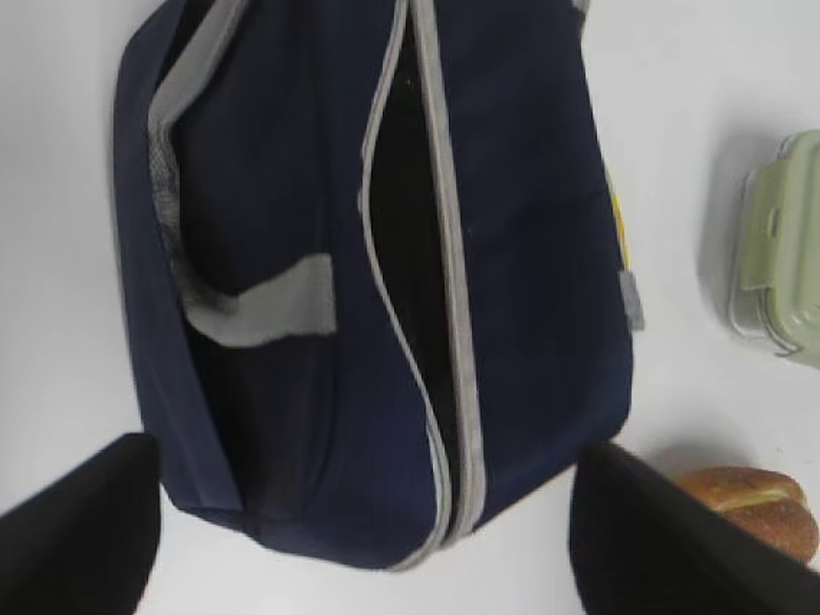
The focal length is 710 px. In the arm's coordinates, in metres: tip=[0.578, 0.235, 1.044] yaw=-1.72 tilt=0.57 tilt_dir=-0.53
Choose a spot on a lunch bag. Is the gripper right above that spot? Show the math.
Lunch bag: at (299, 388)
Spot straight below the gripper: (279, 468)
Offset right in the picture ≈ 0.004 m
Offset up in the picture ≈ 0.026 m
Picture right, in the arm's axes = (cos(yaw), sin(yaw)) = (cos(-1.72), sin(-1.72)) = (-0.149, -0.989)
Picture up, in the arm's axes = (-sin(yaw), cos(yaw)) = (0.989, -0.149)
Move = offset right * picture right + offset up * picture up = 0.004 * (-0.149, -0.989) + 0.026 * (0.989, -0.149) = (0.025, -0.008) m
New position = tip + move = (0.578, 0.235) + (0.025, -0.008) = (0.603, 0.227) m
Distance to move = sqrt(0.025^2 + (-0.008)^2) = 0.026 m
Lined up (within 0.02 m)? 0.026 >= 0.02, so no
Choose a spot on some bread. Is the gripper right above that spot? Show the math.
Bread: at (764, 502)
Spot straight below the gripper: (279, 468)
Offset right in the picture ≈ 0.298 m
Offset up in the picture ≈ -0.025 m
Picture right, in the arm's axes = (cos(yaw), sin(yaw)) = (cos(-1.72), sin(-1.72)) = (-0.149, -0.989)
Picture up, in the arm's axes = (-sin(yaw), cos(yaw)) = (0.989, -0.149)
Move = offset right * picture right + offset up * picture up = 0.298 * (-0.149, -0.989) + (-0.025) * (0.989, -0.149) = (-0.069, -0.291) m
New position = tip + move = (0.578, 0.235) + (-0.069, -0.291) = (0.509, -0.056) m
Distance to move = sqrt((-0.069)^2 + (-0.291)^2) = 0.299 m
Lined up (within 0.02 m)? 0.299 >= 0.02, so no
